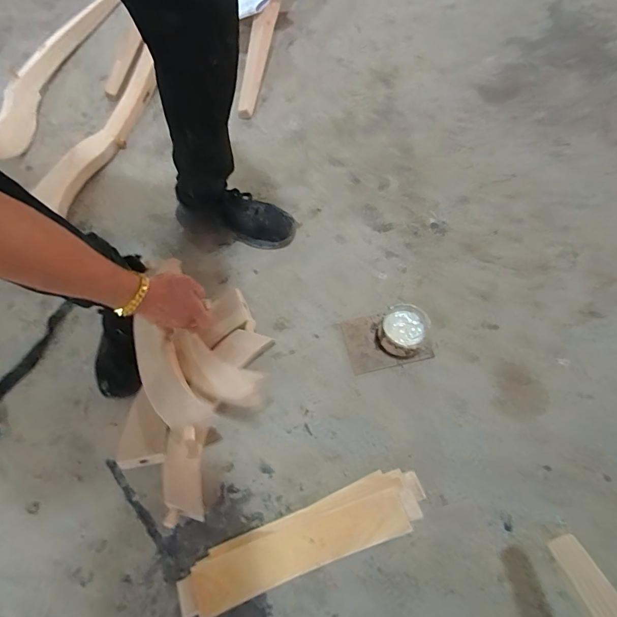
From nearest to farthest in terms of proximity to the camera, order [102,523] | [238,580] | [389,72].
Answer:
[238,580] < [102,523] < [389,72]

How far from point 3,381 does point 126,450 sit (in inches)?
12.17

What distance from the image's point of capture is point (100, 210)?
32.85 inches

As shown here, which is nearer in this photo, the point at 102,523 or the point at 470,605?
the point at 470,605

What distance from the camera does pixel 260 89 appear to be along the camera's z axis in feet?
3.24

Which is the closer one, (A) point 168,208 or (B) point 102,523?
(B) point 102,523

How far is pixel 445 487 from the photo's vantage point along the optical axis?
1.824ft

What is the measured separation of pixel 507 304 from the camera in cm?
68.0

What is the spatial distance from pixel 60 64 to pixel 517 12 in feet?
4.56

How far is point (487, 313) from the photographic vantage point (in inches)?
26.69

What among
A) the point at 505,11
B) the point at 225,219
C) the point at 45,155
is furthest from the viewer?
the point at 505,11

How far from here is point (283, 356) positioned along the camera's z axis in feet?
2.17

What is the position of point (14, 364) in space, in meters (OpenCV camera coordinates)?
(-0.550, 0.105, 0.689)

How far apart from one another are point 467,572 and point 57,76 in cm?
148.5

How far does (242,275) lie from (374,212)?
1.035 feet

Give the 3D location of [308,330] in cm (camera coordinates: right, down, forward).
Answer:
(0.0, 4.1, 68.2)

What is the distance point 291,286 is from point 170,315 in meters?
0.27

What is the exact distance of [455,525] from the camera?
538 mm

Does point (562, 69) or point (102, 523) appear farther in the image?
point (562, 69)

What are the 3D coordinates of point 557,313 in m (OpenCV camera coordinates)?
(0.450, 0.009, 0.665)

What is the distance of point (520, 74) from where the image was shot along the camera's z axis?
104.7cm

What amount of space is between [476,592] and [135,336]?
2.061 feet

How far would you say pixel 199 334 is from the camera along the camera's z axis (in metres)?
0.65
